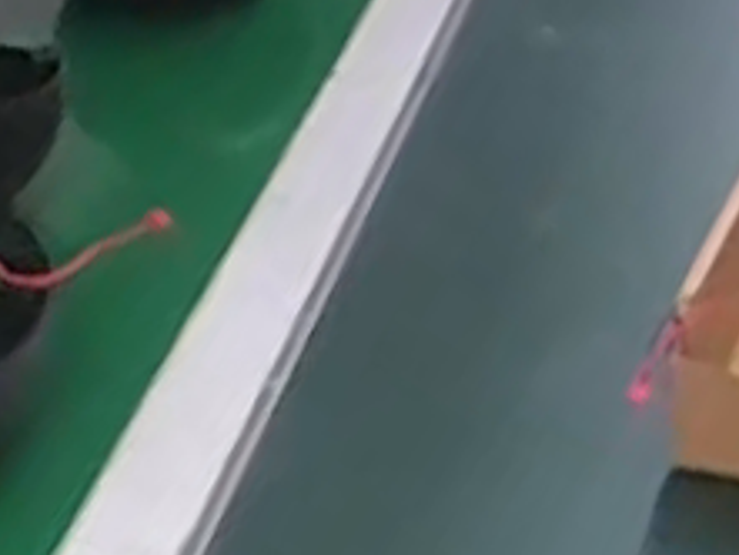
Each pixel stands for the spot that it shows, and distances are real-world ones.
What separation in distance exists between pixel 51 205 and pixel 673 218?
355mm

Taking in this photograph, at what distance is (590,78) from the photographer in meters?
0.858

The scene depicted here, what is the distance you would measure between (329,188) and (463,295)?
77 millimetres

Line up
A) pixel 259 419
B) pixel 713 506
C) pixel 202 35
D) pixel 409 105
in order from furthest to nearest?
pixel 202 35
pixel 409 105
pixel 259 419
pixel 713 506

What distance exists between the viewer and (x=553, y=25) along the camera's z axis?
0.903 m

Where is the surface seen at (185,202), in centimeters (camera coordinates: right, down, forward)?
(-9.5, -3.9, 99.1)

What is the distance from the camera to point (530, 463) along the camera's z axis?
0.675 m

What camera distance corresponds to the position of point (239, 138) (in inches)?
38.11

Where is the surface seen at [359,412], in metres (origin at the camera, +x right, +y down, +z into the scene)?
(-0.004, 0.048, 0.683)

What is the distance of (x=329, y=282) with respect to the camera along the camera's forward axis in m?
0.720

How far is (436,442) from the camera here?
2.237 feet

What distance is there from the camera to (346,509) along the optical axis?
653 millimetres

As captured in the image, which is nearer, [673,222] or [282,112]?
[673,222]

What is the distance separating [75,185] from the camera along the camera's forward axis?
100.4 cm

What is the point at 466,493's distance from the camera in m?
0.671

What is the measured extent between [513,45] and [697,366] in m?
0.347

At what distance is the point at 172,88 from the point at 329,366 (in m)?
0.307

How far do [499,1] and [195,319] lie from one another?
0.951 ft

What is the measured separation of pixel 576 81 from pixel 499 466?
0.820 ft

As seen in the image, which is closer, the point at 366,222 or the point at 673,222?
the point at 366,222

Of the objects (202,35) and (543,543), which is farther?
(202,35)

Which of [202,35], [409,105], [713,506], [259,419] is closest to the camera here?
[713,506]

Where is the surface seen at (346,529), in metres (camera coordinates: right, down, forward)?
(-0.008, 0.085, 0.646)
